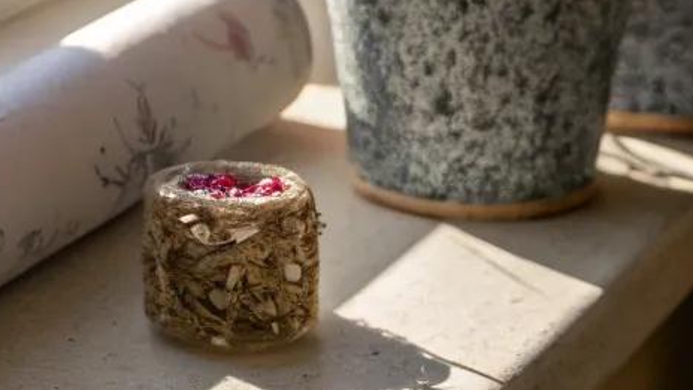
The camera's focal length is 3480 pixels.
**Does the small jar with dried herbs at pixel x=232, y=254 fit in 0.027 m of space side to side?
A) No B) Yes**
A) No

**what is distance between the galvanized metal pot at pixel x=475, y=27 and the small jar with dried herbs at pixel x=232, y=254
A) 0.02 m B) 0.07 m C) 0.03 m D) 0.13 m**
D) 0.13 m

